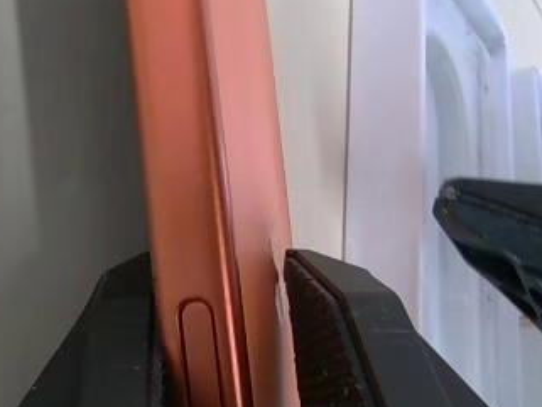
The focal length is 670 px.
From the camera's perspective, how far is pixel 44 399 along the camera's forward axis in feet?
0.208

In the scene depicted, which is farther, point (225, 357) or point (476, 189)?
point (476, 189)

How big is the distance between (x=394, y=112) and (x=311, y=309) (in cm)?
11.1

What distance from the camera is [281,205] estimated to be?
12.9 centimetres

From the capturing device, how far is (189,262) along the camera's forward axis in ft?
0.228

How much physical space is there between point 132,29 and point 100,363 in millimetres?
36

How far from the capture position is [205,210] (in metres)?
0.070

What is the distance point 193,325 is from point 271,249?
3.6 centimetres

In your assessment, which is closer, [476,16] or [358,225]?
[358,225]

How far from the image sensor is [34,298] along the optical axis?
9.0 cm

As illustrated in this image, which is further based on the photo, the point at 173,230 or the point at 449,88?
the point at 449,88

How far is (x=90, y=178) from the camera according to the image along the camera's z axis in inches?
4.06

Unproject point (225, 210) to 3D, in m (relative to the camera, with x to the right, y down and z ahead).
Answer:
(-0.005, 0.001, 0.070)

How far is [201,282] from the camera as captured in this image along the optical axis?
6.9cm

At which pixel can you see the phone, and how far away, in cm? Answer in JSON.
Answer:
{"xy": [200, 110], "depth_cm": 7.0}

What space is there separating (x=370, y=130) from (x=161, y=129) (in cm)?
12.7

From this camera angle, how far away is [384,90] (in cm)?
19.1

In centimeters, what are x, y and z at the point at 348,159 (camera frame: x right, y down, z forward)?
(2.1, -1.2, 19.3)
